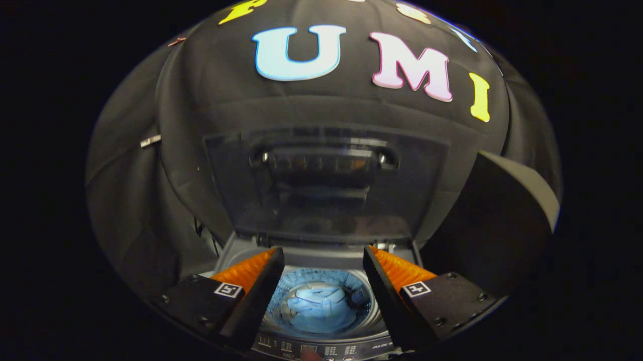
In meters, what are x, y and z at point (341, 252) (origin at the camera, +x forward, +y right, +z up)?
(0.276, 0.029, -0.135)

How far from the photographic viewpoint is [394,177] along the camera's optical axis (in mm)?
218

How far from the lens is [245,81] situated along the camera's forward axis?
0.385m

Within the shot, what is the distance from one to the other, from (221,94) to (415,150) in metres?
0.613

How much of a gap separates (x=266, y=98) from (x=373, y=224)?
518 mm

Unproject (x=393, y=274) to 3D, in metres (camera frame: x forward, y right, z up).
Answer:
(0.094, 0.048, -0.070)

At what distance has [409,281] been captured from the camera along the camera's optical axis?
0.080m

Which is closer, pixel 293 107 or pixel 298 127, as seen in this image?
pixel 298 127

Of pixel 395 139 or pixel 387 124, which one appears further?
pixel 387 124

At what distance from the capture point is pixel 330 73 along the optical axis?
1.315ft

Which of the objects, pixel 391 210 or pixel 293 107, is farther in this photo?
pixel 293 107

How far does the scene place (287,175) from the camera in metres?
0.223

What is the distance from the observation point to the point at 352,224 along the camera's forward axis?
0.264 metres

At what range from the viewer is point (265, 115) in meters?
0.470

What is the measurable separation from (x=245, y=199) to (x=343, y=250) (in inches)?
7.90

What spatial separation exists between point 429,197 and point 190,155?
0.825 metres

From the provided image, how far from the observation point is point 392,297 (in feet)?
0.219

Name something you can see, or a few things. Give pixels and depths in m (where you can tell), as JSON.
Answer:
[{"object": "top-loading washing machine", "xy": [236, 250], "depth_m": 0.264}, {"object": "light blue garment", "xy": [321, 313]}]
